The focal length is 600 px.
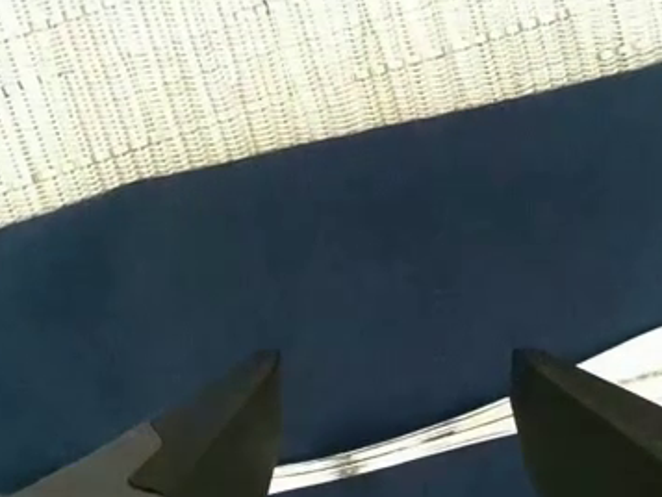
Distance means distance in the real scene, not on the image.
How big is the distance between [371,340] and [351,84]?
60mm

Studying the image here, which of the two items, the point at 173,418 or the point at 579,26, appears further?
the point at 579,26

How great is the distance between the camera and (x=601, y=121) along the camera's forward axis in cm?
13.7

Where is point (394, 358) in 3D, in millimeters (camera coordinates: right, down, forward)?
(15, 26, 141)

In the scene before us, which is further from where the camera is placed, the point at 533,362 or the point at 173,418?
the point at 533,362

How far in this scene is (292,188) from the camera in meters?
0.134

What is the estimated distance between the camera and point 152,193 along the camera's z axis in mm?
131

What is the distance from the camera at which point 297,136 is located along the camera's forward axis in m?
0.141

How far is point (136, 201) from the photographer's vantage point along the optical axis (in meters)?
0.131

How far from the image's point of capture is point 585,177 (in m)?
0.139

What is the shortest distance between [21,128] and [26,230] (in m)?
0.026

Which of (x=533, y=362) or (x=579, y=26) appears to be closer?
(x=533, y=362)

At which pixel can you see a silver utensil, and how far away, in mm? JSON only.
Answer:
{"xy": [484, 423], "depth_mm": 144}

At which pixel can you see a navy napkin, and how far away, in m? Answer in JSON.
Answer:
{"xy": [305, 286], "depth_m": 0.137}

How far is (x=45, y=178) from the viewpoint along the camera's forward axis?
0.140 m

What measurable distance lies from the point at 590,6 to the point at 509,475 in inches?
4.52

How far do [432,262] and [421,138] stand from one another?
2.8 centimetres

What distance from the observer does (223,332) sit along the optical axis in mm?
137

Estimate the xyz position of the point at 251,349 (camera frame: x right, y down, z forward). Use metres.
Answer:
(-0.018, 0.023, 0.138)
